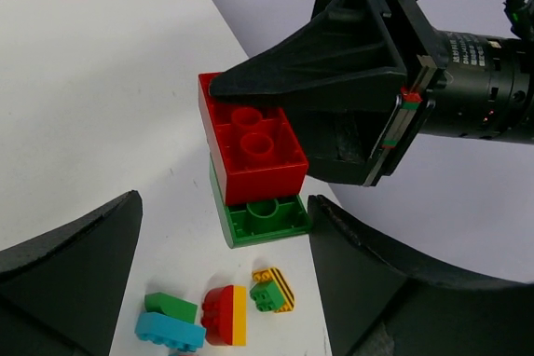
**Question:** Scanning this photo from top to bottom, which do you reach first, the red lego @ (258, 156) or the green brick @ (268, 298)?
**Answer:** the red lego

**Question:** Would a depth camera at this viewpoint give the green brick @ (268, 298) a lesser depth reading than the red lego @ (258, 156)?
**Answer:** no

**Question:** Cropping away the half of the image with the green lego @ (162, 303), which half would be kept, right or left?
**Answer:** right

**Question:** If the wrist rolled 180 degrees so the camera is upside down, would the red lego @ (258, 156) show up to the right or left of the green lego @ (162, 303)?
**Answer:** left

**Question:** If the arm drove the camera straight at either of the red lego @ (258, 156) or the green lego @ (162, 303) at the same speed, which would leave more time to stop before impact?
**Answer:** the green lego

